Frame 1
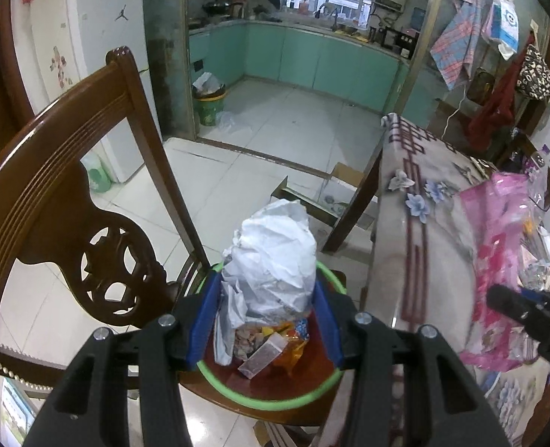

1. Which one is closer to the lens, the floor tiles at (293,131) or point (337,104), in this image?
The floor tiles at (293,131).
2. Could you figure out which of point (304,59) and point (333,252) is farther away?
Point (304,59).
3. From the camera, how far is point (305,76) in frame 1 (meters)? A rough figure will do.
2.1m.
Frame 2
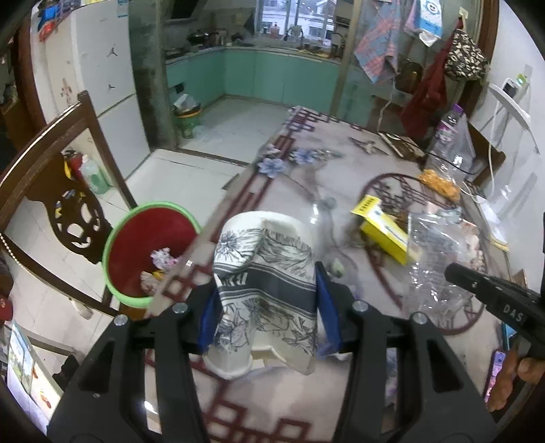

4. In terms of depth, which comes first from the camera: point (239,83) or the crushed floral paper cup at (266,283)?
The crushed floral paper cup at (266,283).
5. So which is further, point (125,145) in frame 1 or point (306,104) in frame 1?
Point (306,104) in frame 1.
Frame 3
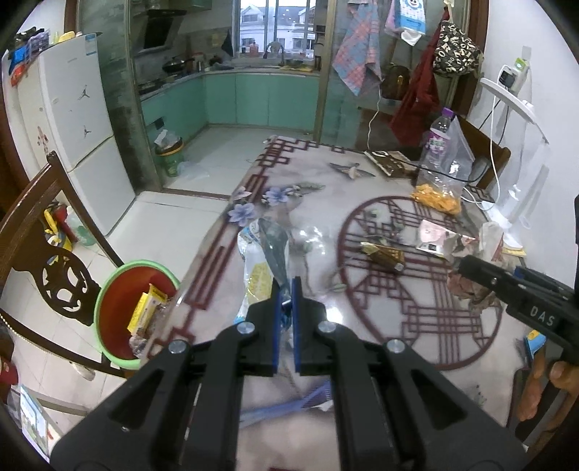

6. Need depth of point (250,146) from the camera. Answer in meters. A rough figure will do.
2.2m.
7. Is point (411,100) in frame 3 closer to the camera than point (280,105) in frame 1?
Yes.
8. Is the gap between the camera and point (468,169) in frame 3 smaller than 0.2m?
No.
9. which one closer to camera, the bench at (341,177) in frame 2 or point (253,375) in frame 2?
Point (253,375) in frame 2.
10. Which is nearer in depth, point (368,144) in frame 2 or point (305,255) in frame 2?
Point (305,255) in frame 2.
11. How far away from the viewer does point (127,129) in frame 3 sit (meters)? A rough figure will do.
1.2m.
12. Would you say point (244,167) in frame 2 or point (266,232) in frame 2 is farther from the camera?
Point (244,167) in frame 2.
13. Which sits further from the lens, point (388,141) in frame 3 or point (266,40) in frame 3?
Point (266,40) in frame 3.
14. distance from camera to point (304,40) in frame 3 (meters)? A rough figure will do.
2.1m.
